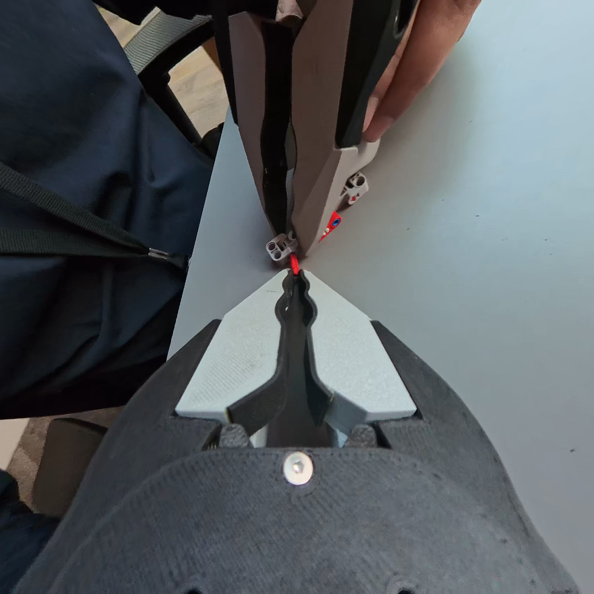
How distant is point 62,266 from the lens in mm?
187

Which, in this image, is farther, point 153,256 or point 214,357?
point 153,256

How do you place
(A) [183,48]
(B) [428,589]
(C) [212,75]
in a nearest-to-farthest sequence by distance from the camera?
(B) [428,589], (A) [183,48], (C) [212,75]

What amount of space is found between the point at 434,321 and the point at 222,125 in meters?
0.460

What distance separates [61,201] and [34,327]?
0.098 m

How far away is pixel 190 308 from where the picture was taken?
194 millimetres

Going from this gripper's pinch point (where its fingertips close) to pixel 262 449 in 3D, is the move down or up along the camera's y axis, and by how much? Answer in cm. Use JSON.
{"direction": "down", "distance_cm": 4.5}

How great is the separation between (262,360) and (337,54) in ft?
0.340

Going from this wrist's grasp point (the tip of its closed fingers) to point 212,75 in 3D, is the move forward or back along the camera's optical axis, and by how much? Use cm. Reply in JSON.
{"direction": "forward", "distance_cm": 140.4}

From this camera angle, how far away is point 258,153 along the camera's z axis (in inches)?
5.09

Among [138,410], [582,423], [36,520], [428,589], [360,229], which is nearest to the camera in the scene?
[428,589]

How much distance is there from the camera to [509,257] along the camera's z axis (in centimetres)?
11.0

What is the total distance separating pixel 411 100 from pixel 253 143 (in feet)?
0.250

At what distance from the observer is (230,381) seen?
7.2 centimetres

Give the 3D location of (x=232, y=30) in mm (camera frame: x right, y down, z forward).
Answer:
(-28, -117, 109)

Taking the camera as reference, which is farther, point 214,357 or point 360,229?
point 360,229

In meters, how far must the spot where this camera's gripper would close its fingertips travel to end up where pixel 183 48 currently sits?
0.397

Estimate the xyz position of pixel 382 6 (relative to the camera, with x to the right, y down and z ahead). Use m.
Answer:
(0.024, -0.082, 0.070)

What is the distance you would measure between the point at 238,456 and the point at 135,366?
313 millimetres

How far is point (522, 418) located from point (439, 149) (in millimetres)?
132

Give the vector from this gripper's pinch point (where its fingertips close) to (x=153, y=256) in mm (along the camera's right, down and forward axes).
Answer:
(-130, -23, 73)

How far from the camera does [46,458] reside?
0.294 metres

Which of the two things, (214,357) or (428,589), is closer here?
(428,589)

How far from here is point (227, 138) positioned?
0.218 metres

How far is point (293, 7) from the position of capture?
10.7cm

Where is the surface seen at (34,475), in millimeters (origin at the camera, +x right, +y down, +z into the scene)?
(-1528, 1037, 1452)

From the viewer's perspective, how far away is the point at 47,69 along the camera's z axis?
166 mm
